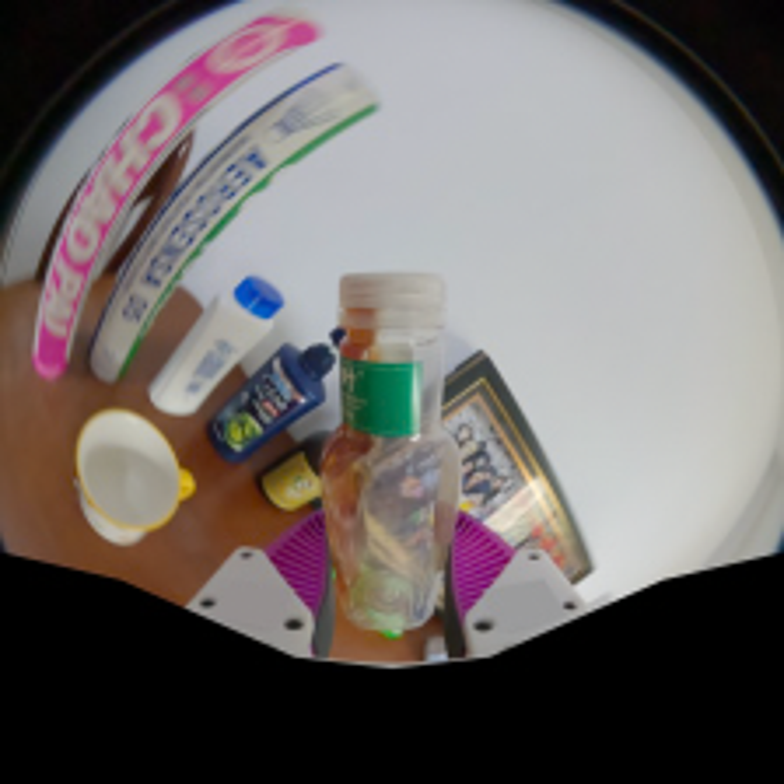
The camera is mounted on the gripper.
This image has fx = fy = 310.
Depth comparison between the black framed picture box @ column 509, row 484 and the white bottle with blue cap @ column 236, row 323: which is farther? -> black framed picture box
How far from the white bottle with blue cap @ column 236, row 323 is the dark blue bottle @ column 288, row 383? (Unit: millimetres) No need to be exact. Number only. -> 83
